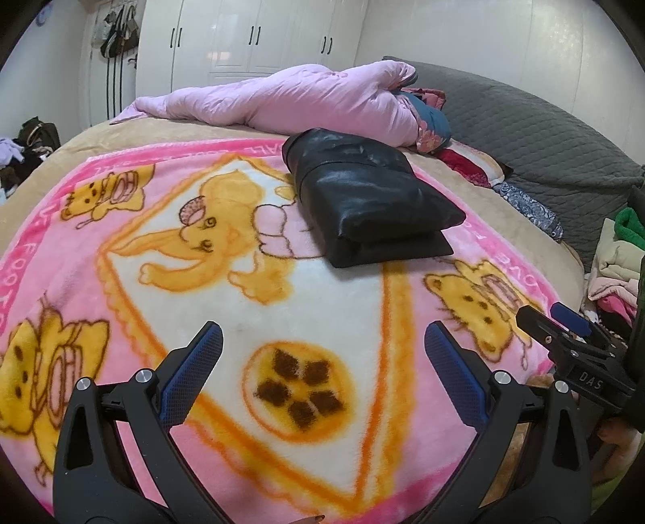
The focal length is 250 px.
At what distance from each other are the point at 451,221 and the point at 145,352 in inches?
15.68

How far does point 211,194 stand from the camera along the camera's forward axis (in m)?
0.393

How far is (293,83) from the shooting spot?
70.0 centimetres

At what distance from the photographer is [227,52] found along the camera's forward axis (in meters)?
1.690

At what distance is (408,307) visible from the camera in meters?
0.267

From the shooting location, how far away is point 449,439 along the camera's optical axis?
15.0 centimetres

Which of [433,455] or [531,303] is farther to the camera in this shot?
[531,303]

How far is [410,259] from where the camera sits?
0.350 m

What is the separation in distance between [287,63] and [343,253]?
2.694 m

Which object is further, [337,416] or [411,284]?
[411,284]

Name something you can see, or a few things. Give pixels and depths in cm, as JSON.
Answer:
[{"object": "black leather-like garment", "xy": [367, 198], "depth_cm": 30.0}, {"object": "pink cartoon blanket", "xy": [169, 306], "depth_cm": 21.6}, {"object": "rolled pink quilt", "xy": [306, 101], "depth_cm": 72.3}]

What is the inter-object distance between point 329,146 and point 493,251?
0.382m

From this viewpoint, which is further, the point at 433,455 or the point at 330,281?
the point at 330,281

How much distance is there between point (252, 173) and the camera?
0.487 metres

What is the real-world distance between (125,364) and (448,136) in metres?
1.349

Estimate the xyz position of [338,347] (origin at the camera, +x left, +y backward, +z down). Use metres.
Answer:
(-0.015, -0.217, 0.083)

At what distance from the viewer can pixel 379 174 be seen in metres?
0.336

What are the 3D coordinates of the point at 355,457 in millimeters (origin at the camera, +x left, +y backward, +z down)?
(-25, -140, 151)
